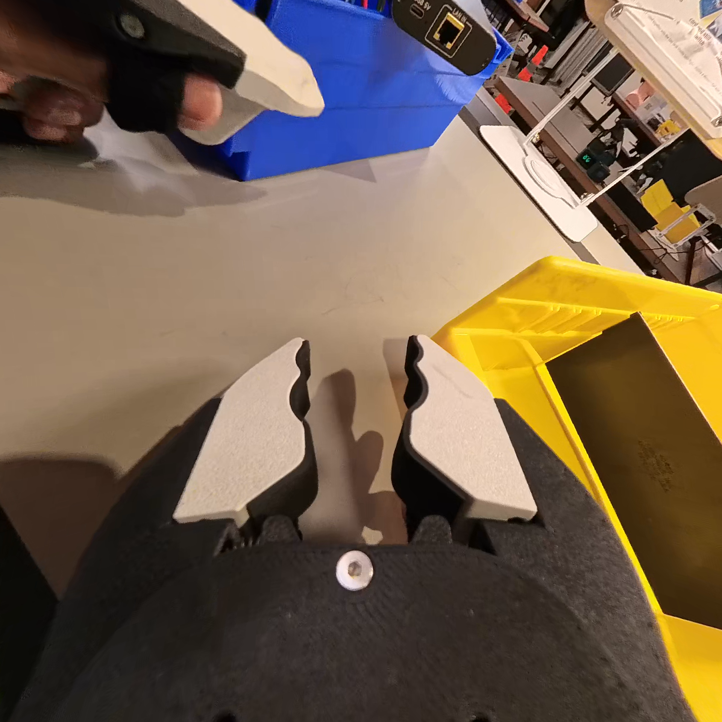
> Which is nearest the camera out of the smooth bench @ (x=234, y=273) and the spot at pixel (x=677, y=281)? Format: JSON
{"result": "smooth bench @ (x=234, y=273)"}
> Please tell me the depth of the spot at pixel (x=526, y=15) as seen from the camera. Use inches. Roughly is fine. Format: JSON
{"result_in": 115}
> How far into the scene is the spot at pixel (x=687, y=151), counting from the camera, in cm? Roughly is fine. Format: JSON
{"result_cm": 155}
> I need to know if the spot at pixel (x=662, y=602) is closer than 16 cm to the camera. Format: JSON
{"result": false}
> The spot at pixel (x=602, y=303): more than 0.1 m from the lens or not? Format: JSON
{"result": true}
